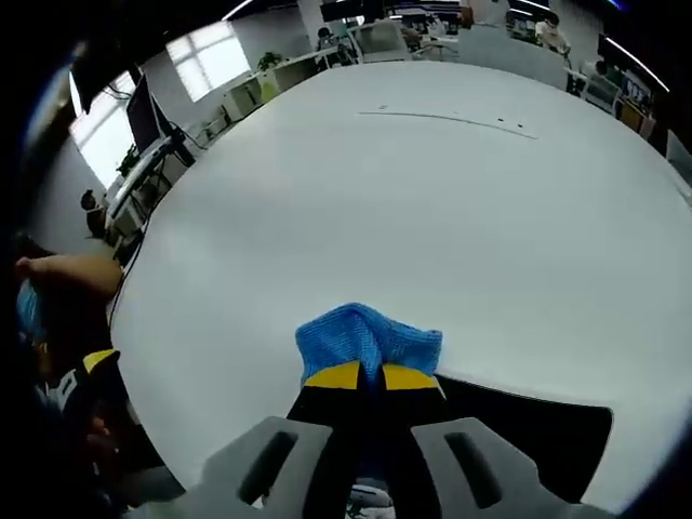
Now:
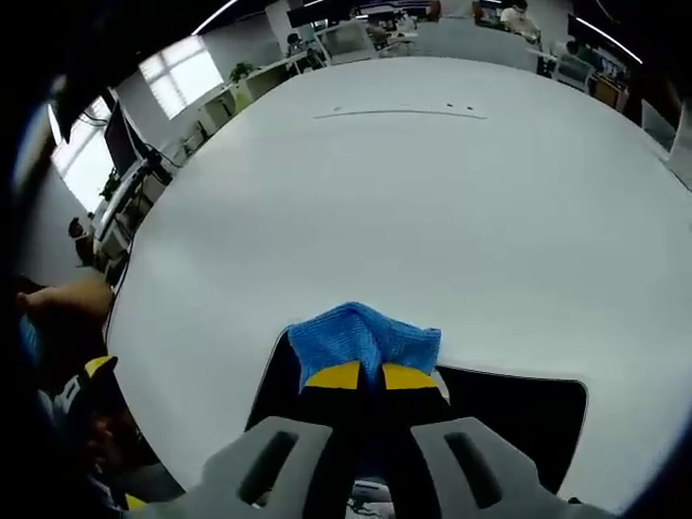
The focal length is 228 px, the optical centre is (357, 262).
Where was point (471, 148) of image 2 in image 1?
[512, 165]
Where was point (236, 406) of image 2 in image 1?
hidden
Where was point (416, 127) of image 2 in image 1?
[457, 135]
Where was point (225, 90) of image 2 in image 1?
[252, 77]
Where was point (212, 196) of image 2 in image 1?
[235, 184]
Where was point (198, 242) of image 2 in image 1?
[218, 232]
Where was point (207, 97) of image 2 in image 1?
[233, 83]
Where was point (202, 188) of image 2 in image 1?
[225, 175]
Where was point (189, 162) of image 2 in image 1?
[213, 146]
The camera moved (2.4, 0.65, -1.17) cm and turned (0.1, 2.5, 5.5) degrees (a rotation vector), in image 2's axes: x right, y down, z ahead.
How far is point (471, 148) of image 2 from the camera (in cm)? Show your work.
In image 1: (512, 165)
Lens distortion: too large to triangulate
Estimated depth ≈ 22.1 cm
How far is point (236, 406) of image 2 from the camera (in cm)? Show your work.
In image 1: hidden, so can't triangulate
Estimated depth ≈ 13.6 cm
